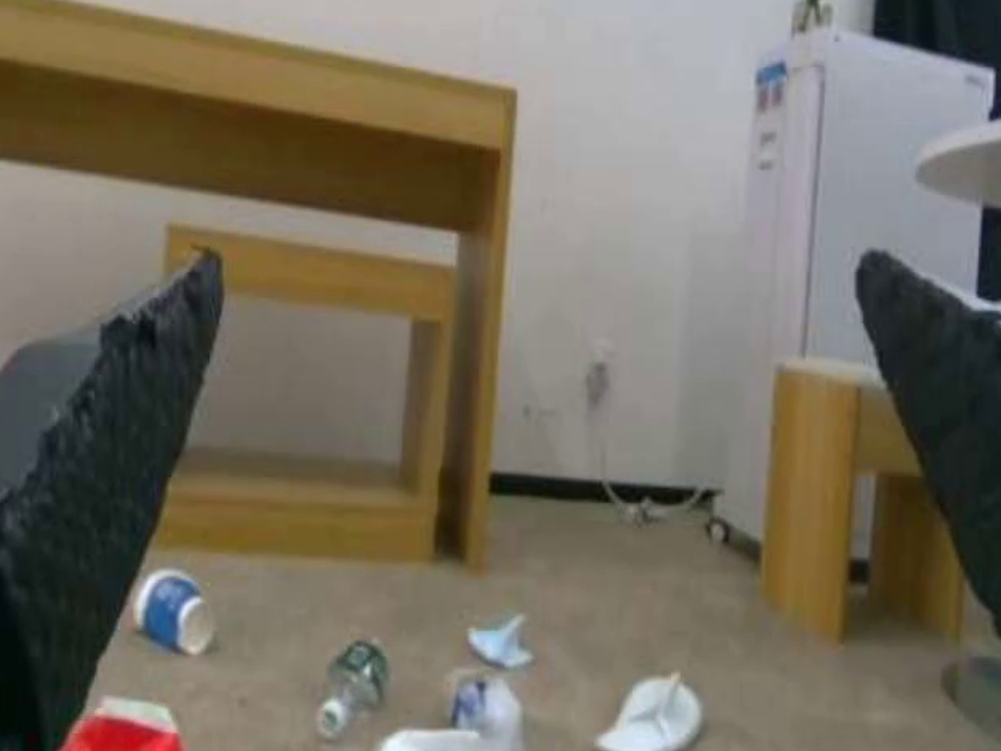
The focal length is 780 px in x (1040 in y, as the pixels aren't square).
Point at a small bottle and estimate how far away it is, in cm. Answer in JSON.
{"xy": [359, 674], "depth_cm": 108.3}
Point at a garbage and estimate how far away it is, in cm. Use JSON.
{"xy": [172, 610], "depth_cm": 116.4}
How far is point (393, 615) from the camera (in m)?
1.40
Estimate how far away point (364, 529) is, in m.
1.65
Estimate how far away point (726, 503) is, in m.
2.17
